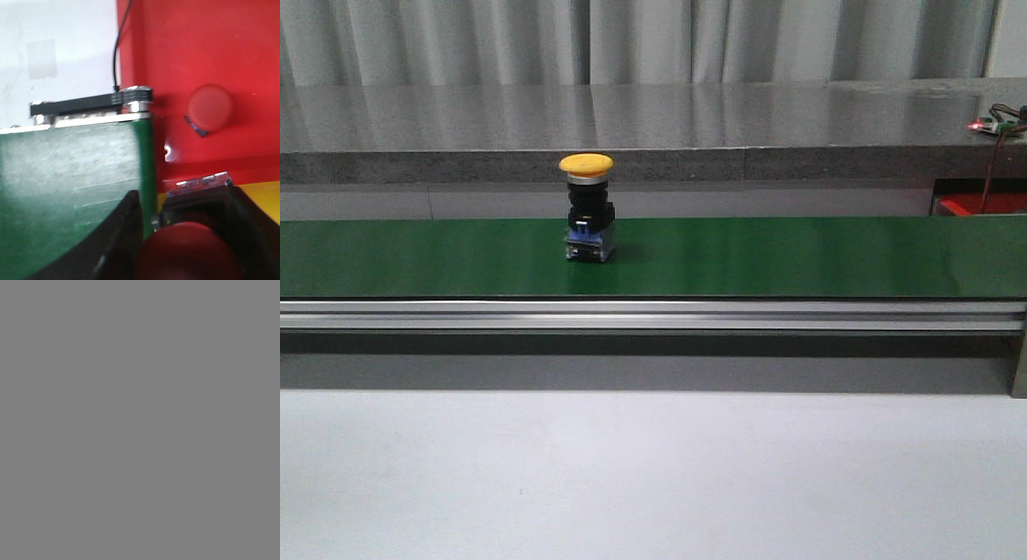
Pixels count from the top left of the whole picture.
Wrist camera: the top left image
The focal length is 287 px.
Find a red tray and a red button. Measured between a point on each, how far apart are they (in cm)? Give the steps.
Red tray: pixel (259, 52), depth ≈ 31.0 cm
Red button: pixel (186, 253), depth ≈ 8.7 cm
Difference in the image plane ≈ 14.8 cm
Depth difference = 31.0 - 8.7 = 22.3 cm
Total distance = sqrt(difference in the image plane^2 + depth difference^2) = sqrt(14.8^2 + 22.3^2) = 26.8 cm
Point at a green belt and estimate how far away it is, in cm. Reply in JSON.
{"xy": [73, 193], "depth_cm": 23.7}
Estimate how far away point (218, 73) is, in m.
0.309
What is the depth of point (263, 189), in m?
0.301
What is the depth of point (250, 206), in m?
0.096
